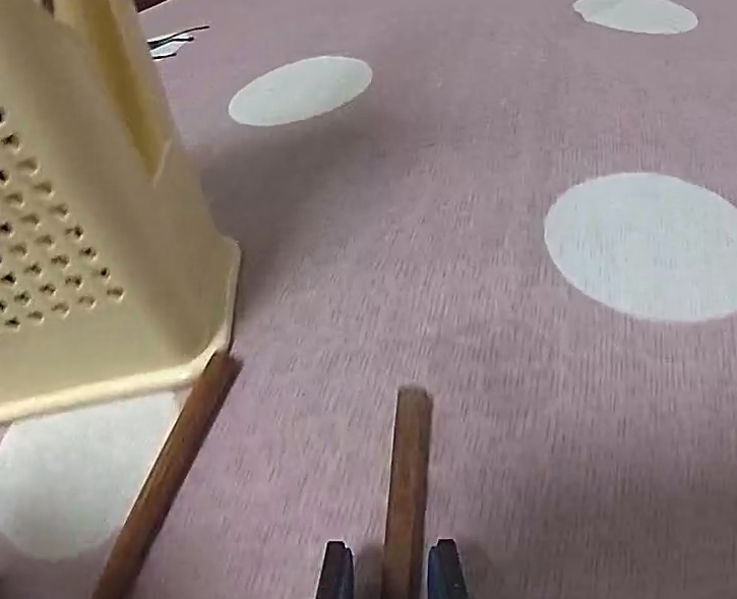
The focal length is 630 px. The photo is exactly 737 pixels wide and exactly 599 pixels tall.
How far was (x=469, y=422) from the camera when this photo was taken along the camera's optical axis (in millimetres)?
147

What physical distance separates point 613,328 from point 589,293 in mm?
14

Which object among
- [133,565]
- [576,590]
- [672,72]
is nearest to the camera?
[576,590]

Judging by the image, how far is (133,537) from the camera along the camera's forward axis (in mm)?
140

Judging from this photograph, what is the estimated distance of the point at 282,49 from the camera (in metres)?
0.342

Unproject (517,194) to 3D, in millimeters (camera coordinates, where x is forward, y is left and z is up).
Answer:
(204, -49, 36)

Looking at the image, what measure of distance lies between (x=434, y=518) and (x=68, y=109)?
0.119 metres

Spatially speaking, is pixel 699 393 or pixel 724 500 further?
pixel 699 393

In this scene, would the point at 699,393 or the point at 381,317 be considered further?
the point at 381,317

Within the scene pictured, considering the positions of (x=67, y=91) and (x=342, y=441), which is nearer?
(x=67, y=91)

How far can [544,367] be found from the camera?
0.154 meters

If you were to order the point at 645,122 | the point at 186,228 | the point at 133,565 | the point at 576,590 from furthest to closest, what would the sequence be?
the point at 645,122 → the point at 186,228 → the point at 133,565 → the point at 576,590

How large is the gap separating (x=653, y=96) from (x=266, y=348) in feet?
0.621

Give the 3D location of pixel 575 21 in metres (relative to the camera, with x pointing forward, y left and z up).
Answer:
(0.301, -0.108, 0.153)

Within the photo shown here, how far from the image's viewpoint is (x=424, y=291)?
181 millimetres

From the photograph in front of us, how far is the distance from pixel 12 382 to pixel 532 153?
193mm

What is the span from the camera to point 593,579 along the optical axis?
11.4 centimetres

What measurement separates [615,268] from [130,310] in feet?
0.444

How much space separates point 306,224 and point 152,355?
0.239ft

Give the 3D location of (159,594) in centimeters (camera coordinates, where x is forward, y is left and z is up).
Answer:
(13.1, 5.1, -6.9)

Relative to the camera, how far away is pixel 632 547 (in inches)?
4.59

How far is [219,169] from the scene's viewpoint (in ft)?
0.845

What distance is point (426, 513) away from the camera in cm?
13.3
